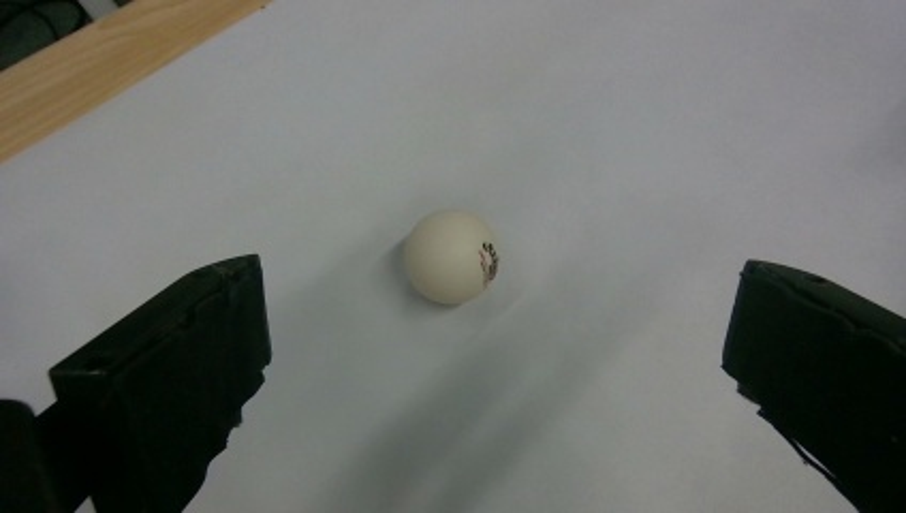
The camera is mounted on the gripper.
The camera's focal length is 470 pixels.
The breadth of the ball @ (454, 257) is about 3.9 centimeters.
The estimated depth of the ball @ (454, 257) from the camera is 18.0 centimeters.
